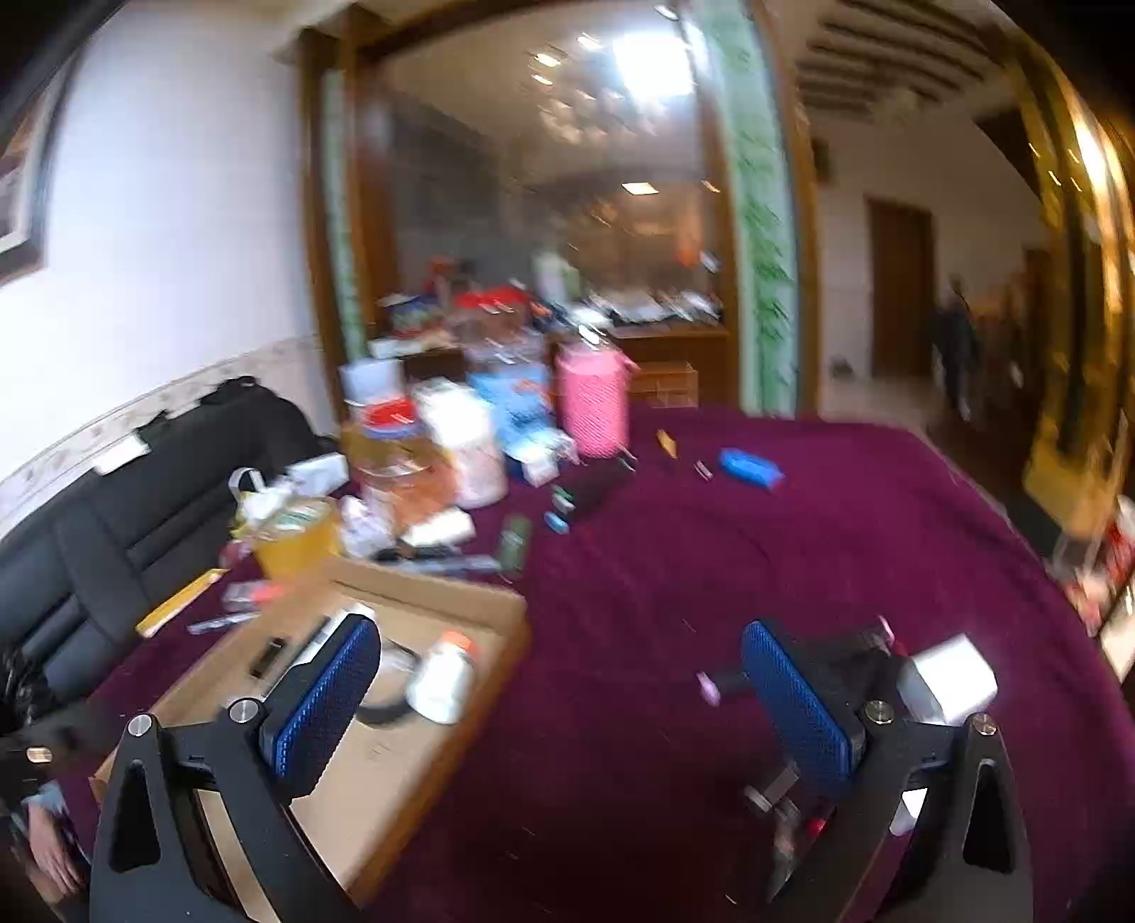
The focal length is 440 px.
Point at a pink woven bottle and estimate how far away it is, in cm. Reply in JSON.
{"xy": [593, 373], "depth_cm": 52.4}
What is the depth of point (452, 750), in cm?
18.7
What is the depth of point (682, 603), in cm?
30.7
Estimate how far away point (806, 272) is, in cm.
101.8
